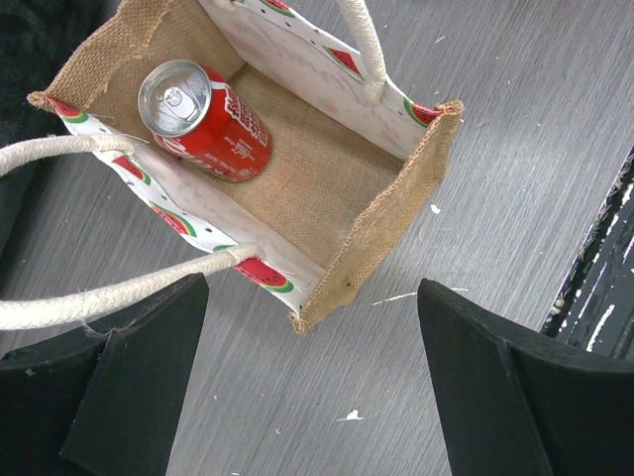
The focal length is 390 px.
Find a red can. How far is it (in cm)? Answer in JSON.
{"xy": [192, 113], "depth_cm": 25.3}
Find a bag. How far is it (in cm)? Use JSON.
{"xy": [349, 178], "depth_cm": 34.2}
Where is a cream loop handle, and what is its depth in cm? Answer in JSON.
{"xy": [377, 64], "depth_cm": 17.8}
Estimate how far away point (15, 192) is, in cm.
34.6
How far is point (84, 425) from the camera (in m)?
0.071
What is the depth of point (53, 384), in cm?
6.3
